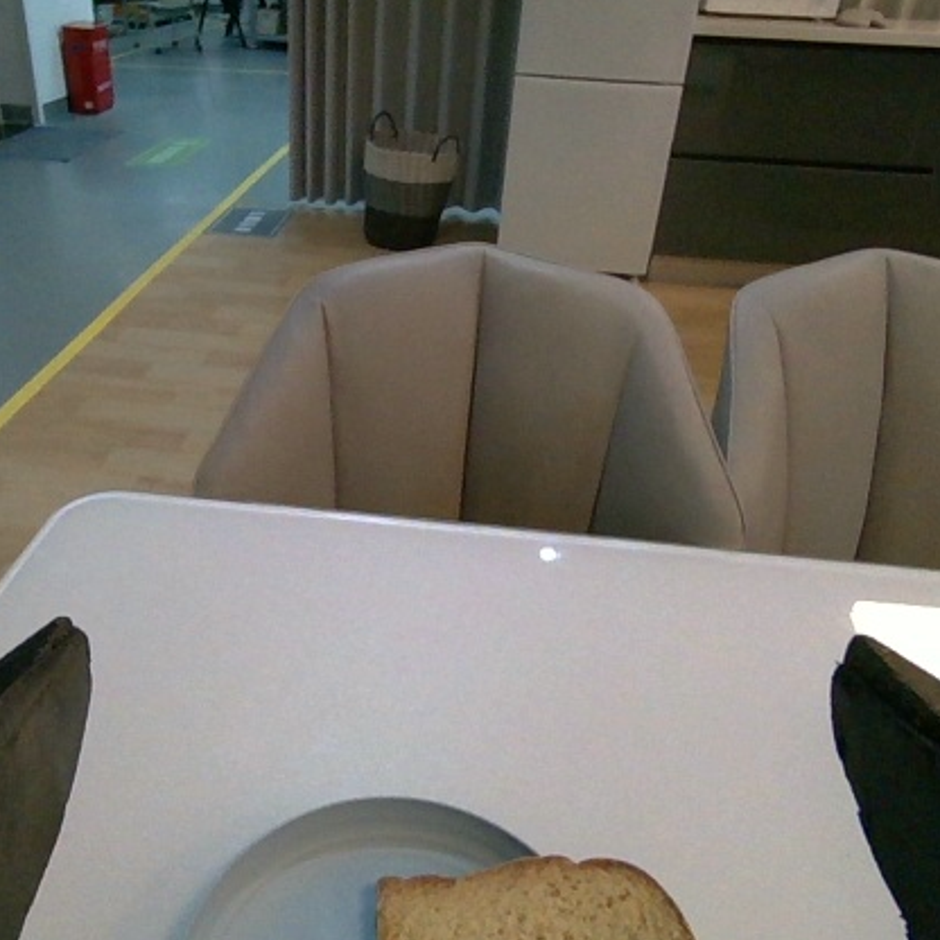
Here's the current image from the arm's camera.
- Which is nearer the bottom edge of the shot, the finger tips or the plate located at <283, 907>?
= the plate located at <283, 907>
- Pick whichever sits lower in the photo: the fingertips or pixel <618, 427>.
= the fingertips
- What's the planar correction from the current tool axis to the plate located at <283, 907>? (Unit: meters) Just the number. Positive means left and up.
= (+0.054, -0.351)
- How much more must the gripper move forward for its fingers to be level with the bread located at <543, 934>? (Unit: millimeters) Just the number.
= 171
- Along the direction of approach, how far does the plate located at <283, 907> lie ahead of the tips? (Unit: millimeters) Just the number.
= 205
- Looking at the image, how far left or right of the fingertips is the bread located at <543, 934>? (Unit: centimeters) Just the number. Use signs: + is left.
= -6.9
